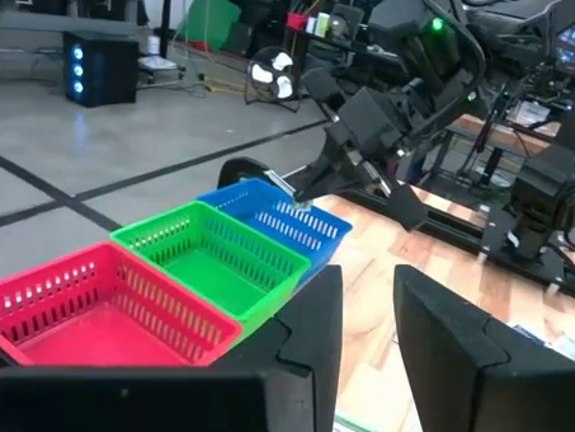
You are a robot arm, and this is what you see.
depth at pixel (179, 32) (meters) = 5.044
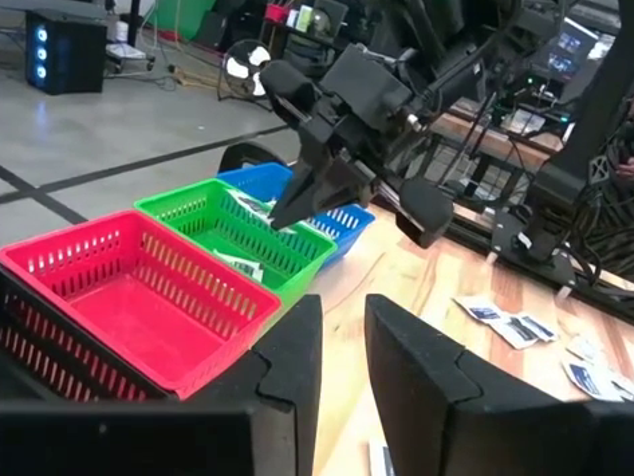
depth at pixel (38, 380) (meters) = 0.254
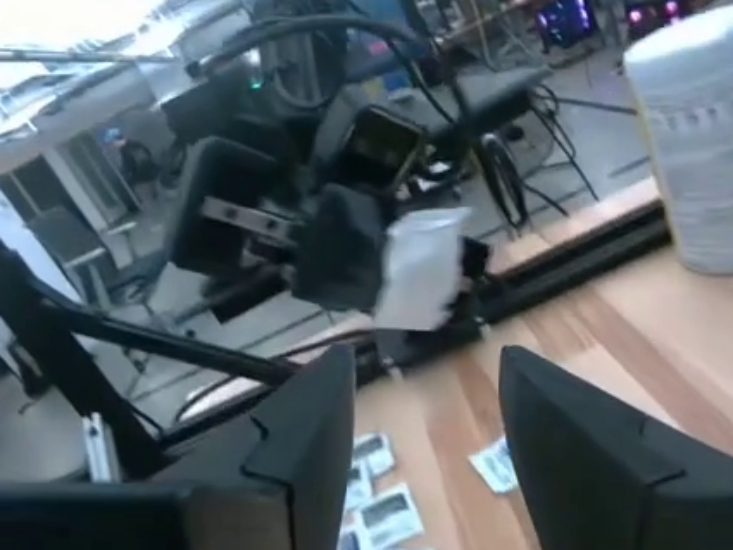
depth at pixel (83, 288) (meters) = 3.404
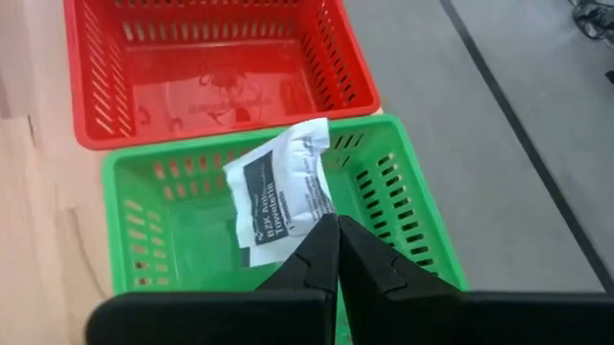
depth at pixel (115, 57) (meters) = 0.188
